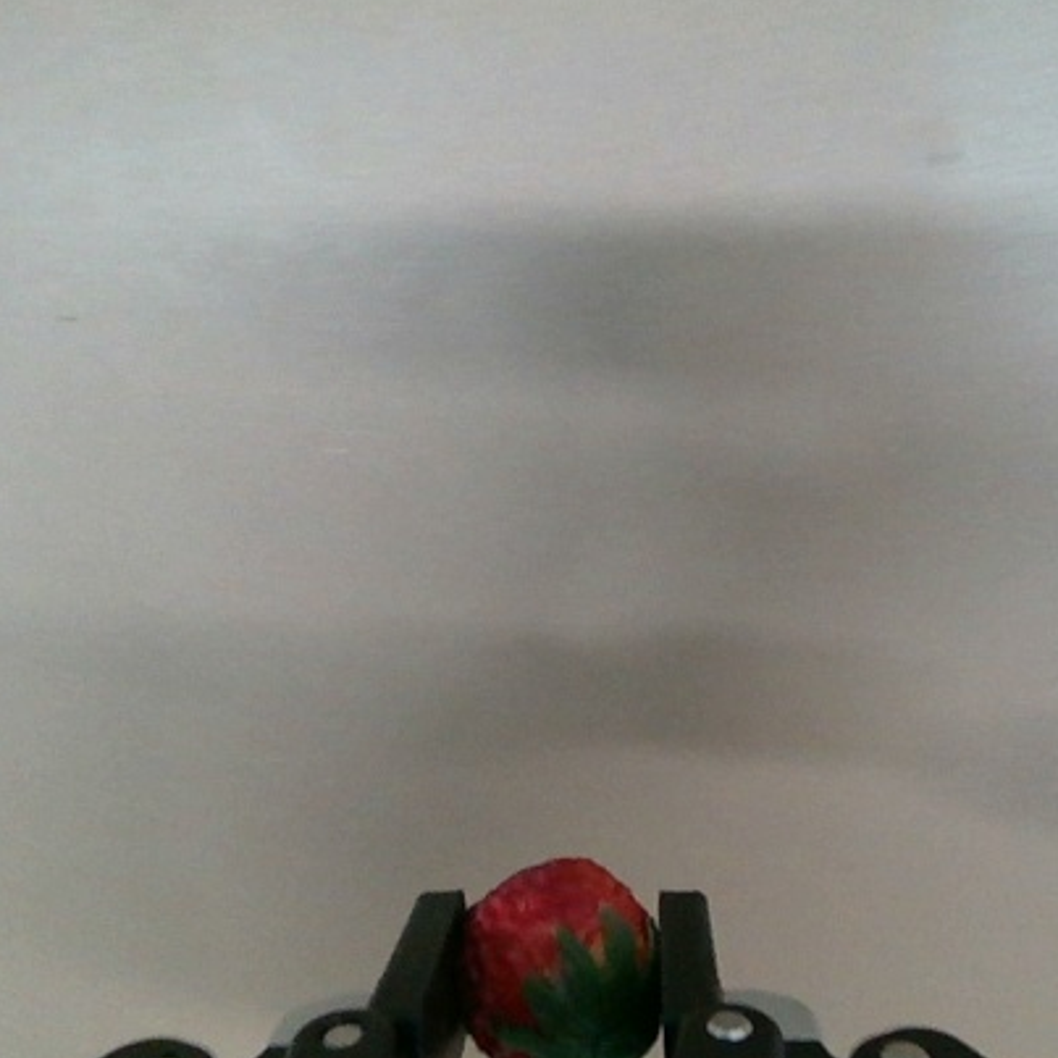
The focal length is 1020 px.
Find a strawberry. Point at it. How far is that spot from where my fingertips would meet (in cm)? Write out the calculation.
Where the fingertips would meet: pixel (562, 946), depth ≈ 16.4 cm
Strawberry: pixel (560, 941), depth ≈ 13.0 cm
Ahead = object depth - fingertip depth = 13.0 - 16.4 = -3.4 cm
Right of the fingertips ≈ 0.2 cm
Down from the fingertips ≈ -1.3 cm
Total distance = √(ahead² + right² + down²) = √((-3.4)² + 0.2² + (-1.3)²) = 3.6 cm
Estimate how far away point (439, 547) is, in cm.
26.5
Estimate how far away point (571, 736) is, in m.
0.270
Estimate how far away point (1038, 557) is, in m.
0.218
